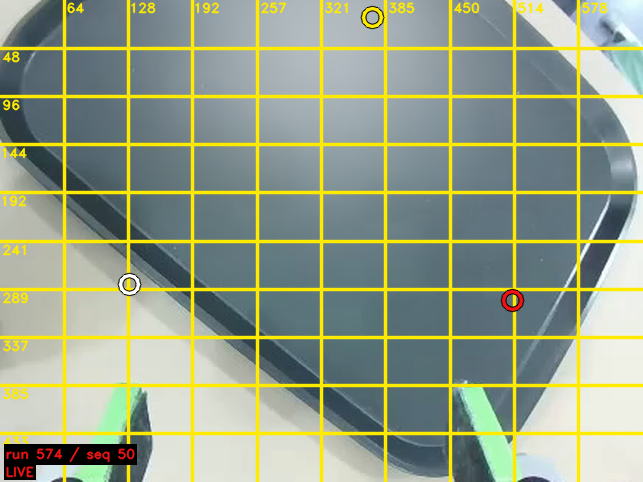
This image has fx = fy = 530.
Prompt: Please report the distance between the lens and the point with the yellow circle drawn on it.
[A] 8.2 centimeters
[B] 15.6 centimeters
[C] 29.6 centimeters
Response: [C]

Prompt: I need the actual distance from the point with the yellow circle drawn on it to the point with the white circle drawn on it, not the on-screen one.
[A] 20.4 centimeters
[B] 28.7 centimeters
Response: [A]

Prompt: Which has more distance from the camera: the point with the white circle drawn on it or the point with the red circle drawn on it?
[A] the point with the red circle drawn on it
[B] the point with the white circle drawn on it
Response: [A]

